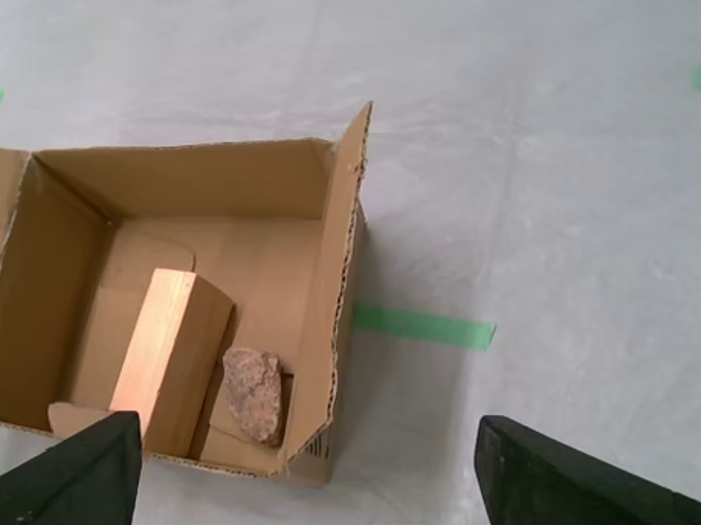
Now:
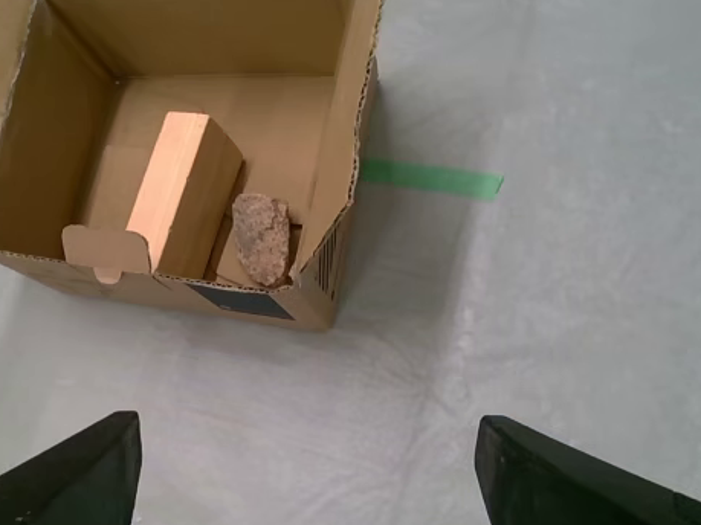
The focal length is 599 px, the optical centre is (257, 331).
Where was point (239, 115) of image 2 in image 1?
[229, 258]
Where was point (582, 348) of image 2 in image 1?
hidden
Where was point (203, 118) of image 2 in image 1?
[190, 276]
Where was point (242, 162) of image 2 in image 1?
[232, 307]
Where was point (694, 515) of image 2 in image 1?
on the gripper
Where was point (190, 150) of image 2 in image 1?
[177, 310]
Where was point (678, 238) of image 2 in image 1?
[680, 393]
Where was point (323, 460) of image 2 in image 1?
out of view
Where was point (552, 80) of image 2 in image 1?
[538, 225]
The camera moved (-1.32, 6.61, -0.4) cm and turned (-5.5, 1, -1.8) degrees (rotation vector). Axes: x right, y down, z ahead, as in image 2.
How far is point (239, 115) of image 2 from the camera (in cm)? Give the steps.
In image 1: (229, 258)
Lens distortion: small
Corrected for the turn = (229, 258) rotated by (5.5, -1, 1.8) degrees = (221, 198)
Shift in y = 198 - 115 = 83 px
Pixels from centre = 198 - 331 = -133 px
Depth = (focal length * move down - pixels from centre * move ahead) / shift = (599 * 6.61 - (-133) * (-0.4)) / 83 = (3959.39 - 53.2) / 83 = 3906.19 / 83 = 47.1 cm
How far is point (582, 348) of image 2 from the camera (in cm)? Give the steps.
In image 1: hidden, so can't triangulate
Depth by eye ≈ 35.8 cm
